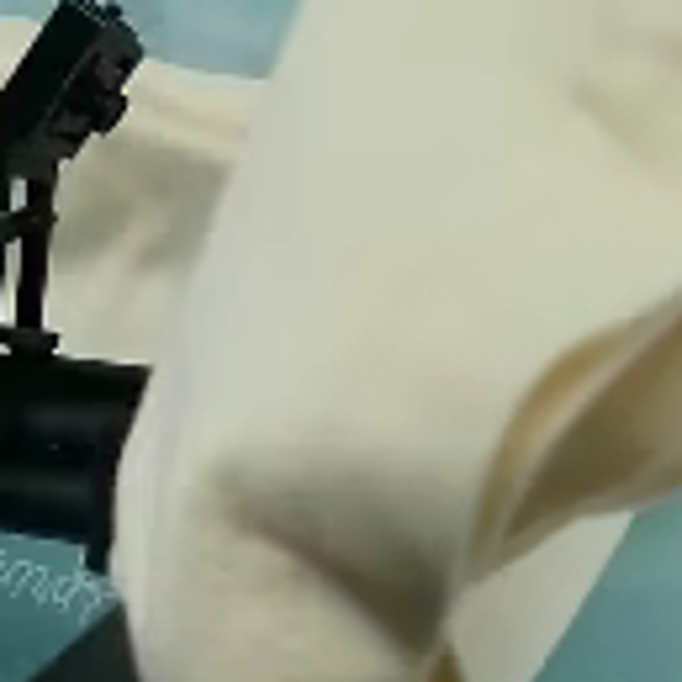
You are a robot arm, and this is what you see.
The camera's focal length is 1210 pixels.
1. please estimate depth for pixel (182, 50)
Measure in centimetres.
Somewhere near 51.4 centimetres.
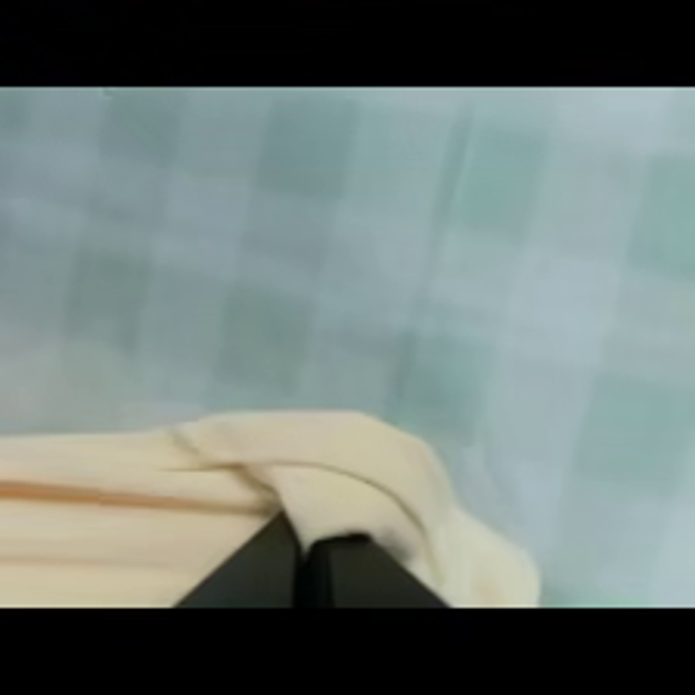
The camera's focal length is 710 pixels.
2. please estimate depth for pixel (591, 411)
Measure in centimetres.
Somewhere near 27.8 centimetres.
